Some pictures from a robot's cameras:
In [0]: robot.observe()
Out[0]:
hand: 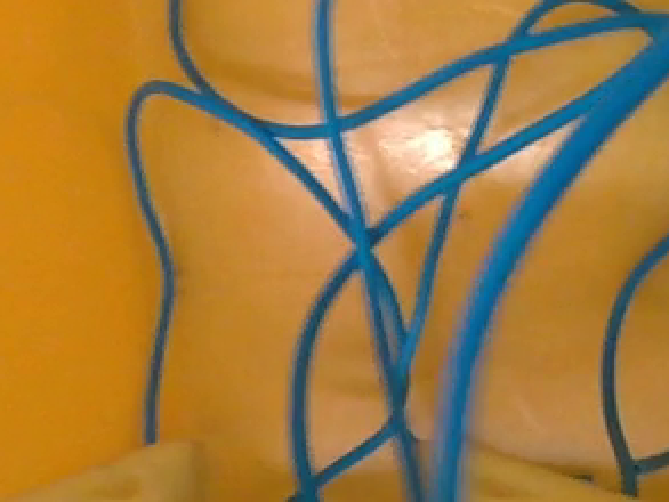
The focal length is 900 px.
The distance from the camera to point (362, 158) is 130 mm.
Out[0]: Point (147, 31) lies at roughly 135 mm from the camera.
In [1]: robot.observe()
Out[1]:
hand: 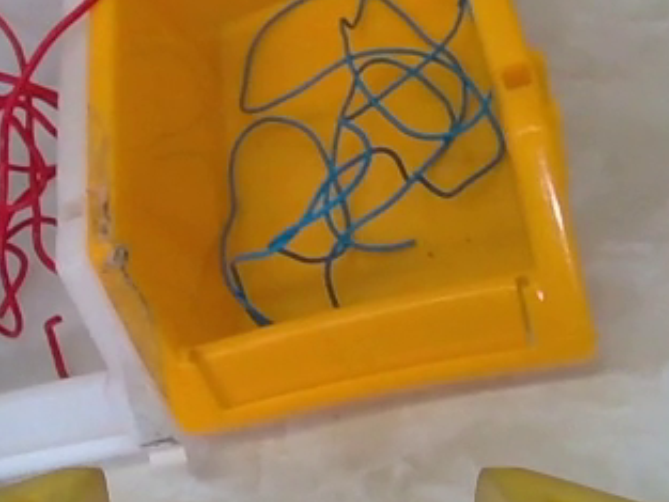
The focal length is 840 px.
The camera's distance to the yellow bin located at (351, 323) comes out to 228 mm.
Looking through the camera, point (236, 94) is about 318 mm away.
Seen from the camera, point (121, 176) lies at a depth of 232 mm.
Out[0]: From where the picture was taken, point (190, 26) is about 133 mm away.
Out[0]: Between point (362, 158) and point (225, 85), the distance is 24 mm.
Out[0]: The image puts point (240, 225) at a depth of 137 mm.
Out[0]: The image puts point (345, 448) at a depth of 142 mm.
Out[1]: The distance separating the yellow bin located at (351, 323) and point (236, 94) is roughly 127 mm.
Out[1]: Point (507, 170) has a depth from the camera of 273 mm.
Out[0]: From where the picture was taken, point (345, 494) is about 144 mm away.
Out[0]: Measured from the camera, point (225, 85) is 133 mm away.
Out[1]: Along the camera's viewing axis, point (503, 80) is 201 mm out.
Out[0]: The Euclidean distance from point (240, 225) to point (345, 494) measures 45 mm.
